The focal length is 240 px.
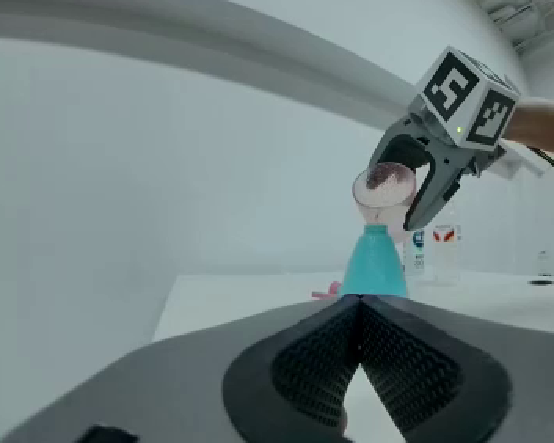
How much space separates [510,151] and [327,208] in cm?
161.2

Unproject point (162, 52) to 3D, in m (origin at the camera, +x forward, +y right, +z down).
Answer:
(0.659, -0.402, -0.504)

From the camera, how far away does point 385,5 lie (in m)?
0.741

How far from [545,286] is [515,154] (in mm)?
1617

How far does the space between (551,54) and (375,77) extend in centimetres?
305.2

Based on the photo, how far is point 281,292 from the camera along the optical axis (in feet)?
1.659

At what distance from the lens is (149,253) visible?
663mm

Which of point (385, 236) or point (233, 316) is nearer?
point (385, 236)

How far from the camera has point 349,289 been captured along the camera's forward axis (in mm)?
226

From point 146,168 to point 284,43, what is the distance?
0.587m

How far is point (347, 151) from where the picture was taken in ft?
2.768

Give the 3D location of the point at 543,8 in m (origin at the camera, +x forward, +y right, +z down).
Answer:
(0.786, 2.622, -2.245)

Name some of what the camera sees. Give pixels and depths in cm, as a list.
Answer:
- small bottle (443, 250): 46.6 cm

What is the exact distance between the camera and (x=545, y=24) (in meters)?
0.940

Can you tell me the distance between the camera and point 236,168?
0.731m

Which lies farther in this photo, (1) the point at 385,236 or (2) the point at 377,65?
(2) the point at 377,65

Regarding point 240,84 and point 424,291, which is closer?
point 424,291

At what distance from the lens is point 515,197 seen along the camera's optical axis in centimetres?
132.8
